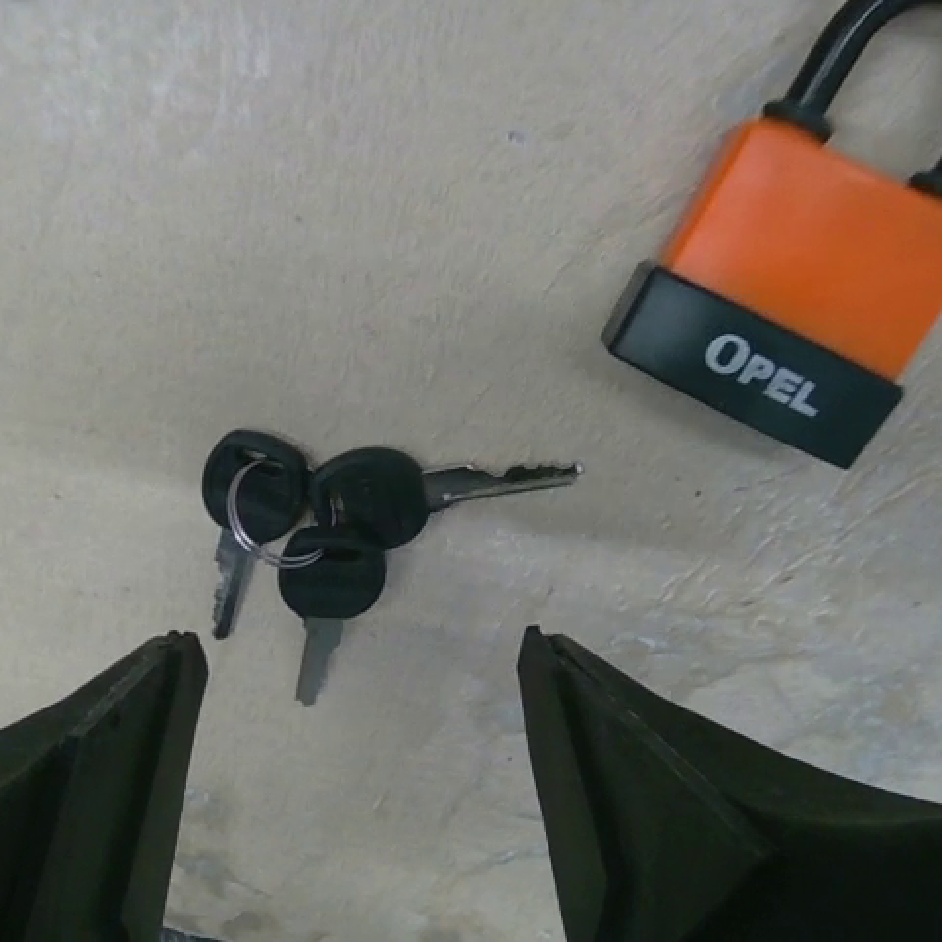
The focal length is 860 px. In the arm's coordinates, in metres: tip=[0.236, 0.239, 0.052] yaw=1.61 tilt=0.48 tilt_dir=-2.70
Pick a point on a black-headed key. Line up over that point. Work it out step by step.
Black-headed key: at (377, 491)
Where the gripper would land: (393, 553)
Offset right in the image ≈ -0.003 m
Offset up in the image ≈ 0.014 m
Image right, in the arm's axes = (cos(yaw), sin(yaw)) = (cos(1.61), sin(1.61)) = (-0.039, 0.999)
Image up, in the arm's axes = (-sin(yaw), cos(yaw)) = (-0.999, -0.039)
Move = offset right × image right + offset up × image up = -0.003 × (-0.039, 0.999) + 0.014 × (-0.999, -0.039) = (-0.014, -0.004) m
Target = tip + move = (0.236, 0.239) + (-0.014, -0.004) = (0.222, 0.235) m
Length of the move = √((-0.014)² + (-0.004)²) = 0.015 m
Lined up already (within 0.02 m)? 0.015 < 0.02, so yes
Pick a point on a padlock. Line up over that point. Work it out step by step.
Padlock: at (776, 318)
Where the gripper would land: (393, 553)
Offset right in the image ≈ 0.062 m
Offset up in the image ≈ 0.055 m
Image right, in the arm's axes = (cos(yaw), sin(yaw)) = (cos(1.61), sin(1.61)) = (-0.039, 0.999)
Image up, in the arm's axes = (-sin(yaw), cos(yaw)) = (-0.999, -0.039)
Move = offset right × image right + offset up × image up = 0.062 × (-0.039, 0.999) + 0.055 × (-0.999, -0.039) = (-0.057, 0.060) m
Target = tip + move = (0.236, 0.239) + (-0.057, 0.060) = (0.179, 0.299) m
Length of the move = √((-0.057)² + 0.060²) = 0.083 m
Lined up already (within 0.02 m)? 0.083 ≥ 0.02, so no
